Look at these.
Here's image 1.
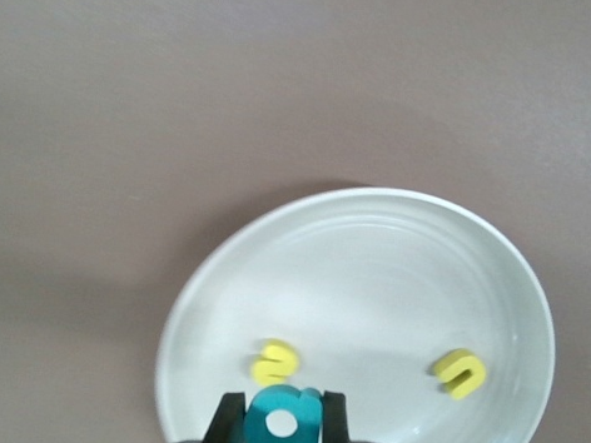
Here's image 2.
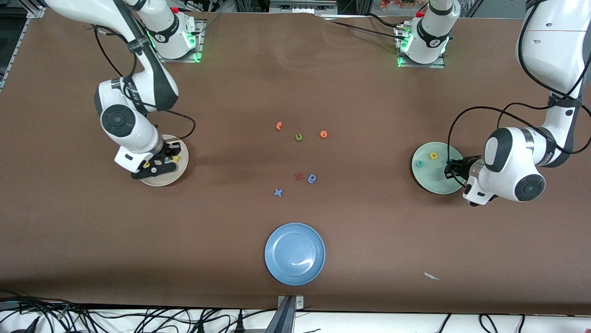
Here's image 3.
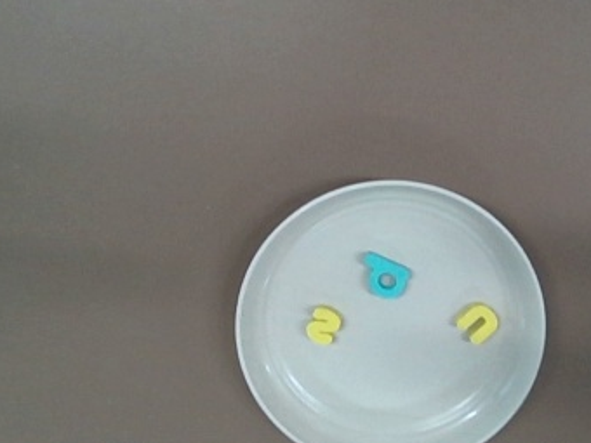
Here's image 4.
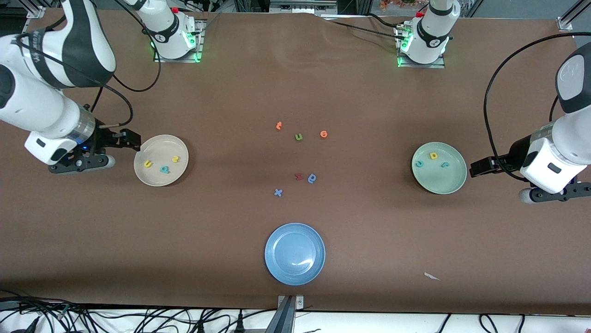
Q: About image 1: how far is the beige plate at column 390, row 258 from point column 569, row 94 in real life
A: Around 12.0 centimetres.
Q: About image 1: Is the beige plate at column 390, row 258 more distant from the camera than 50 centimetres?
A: no
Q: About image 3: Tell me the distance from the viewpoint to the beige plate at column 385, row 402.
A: Close to 45.9 centimetres.
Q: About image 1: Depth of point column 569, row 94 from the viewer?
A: 23.4 centimetres or so.
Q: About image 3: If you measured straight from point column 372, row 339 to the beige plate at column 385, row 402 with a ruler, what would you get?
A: The distance is about 4.7 centimetres.
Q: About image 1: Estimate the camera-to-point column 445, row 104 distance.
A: Point column 445, row 104 sits about 23.2 centimetres away.
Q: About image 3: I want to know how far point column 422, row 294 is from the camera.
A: Its depth is about 43.8 centimetres.
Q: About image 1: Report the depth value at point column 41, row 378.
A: 25.1 centimetres, roughly.
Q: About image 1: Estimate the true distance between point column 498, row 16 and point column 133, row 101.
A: roughly 17.3 centimetres
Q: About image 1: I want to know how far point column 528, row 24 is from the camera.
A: It's about 22.6 centimetres away.
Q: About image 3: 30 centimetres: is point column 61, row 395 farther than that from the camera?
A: yes
